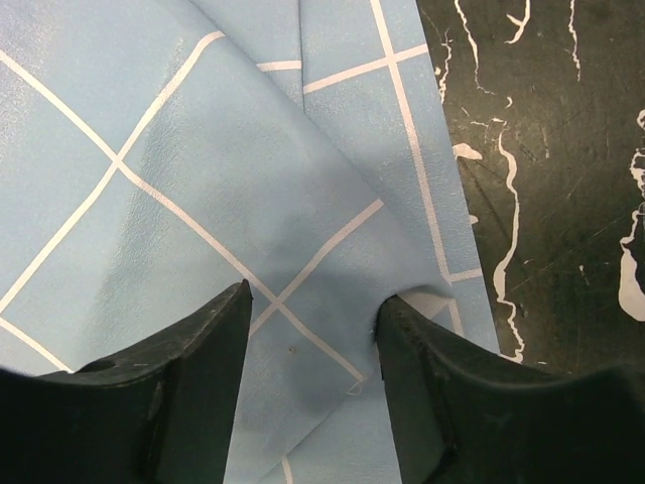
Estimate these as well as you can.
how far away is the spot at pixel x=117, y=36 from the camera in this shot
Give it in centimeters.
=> Looks like 14.7 centimeters.
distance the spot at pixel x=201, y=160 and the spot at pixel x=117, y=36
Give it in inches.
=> It's about 2.2 inches.
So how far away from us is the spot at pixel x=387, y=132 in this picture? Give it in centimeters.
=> Estimated at 14.3 centimeters.
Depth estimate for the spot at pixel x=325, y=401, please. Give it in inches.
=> About 6.2 inches from the camera.
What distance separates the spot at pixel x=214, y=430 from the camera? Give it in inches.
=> Estimated at 4.1 inches.
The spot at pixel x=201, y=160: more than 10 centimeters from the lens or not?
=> yes
